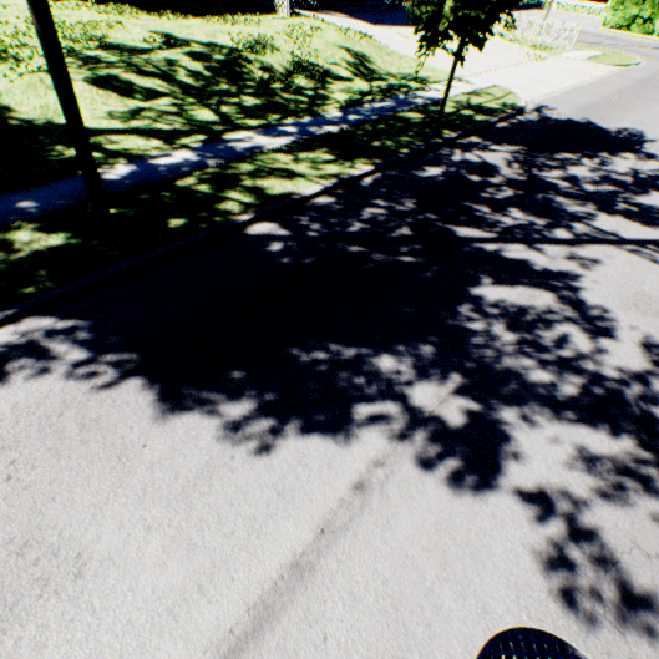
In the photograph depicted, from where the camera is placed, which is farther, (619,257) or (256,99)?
(256,99)

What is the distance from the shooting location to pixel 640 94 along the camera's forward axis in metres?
17.9

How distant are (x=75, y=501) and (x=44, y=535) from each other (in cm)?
31

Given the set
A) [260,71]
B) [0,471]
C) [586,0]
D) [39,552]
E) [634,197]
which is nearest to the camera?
[39,552]

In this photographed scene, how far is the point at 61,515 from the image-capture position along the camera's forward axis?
10.6 feet

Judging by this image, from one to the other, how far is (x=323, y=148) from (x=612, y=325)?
22.9 ft

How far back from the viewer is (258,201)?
7.40 m

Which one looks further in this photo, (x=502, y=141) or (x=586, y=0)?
(x=586, y=0)

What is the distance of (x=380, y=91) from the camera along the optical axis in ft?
46.8

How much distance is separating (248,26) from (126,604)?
1984 cm

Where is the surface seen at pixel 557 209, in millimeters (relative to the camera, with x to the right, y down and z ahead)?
(4746, -2497, 8710)

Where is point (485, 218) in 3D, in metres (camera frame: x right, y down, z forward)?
(3.03, -2.17, 8.08)

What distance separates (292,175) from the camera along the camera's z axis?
27.5 ft

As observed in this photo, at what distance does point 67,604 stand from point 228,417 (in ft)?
6.35

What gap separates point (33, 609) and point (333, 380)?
10.7 feet

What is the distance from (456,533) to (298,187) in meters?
6.64

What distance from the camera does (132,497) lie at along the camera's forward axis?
342 centimetres

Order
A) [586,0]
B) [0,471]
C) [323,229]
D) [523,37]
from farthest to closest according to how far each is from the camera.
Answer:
[586,0], [523,37], [323,229], [0,471]

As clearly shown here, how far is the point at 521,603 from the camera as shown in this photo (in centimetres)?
324

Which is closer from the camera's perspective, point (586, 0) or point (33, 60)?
point (33, 60)

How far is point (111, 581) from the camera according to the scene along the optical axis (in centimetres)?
296

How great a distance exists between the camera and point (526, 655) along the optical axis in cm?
299

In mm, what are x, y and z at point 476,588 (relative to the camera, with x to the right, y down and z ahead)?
(1187, 2113, 3270)
